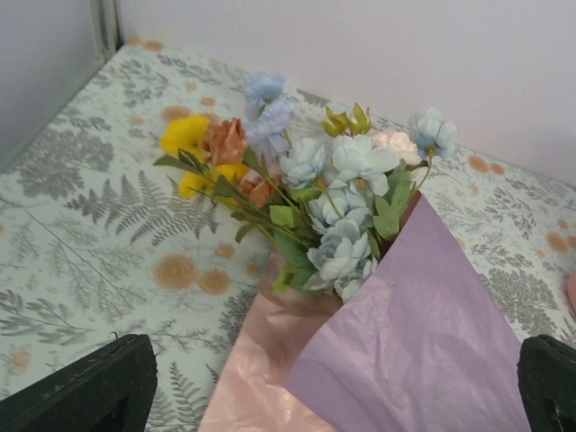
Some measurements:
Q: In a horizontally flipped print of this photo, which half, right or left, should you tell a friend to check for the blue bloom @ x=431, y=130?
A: left
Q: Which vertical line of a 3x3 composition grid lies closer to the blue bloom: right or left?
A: right
